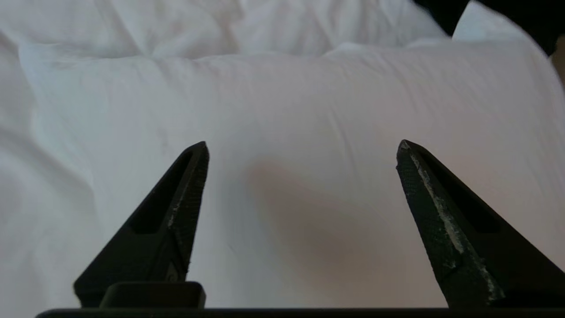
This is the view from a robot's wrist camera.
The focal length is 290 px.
Find the depth of the spot at pixel <117, 54>.
A) 10.5 in B) 5.2 in
A
In terms of distance from the camera, by what margin does the spot at pixel <158, 31> exceed the spot at pixel <35, 143>?
A) 1.8 in B) 2.9 in
A
The spot at pixel <81, 94> — depth?
A) 5.6 in B) 10.0 in C) 17.6 in
B
depth of the spot at pixel <37, 47>
A) 9.5 in B) 15.7 in C) 25.9 in
A
If I'm looking through this camera, how far away is the spot at pixel <126, 205>?
A) 10.1 in B) 4.8 in
A
Please tell me the depth of the spot at pixel <77, 106> as seen from the camera.
A) 9.9 in B) 2.8 in C) 5.3 in
A
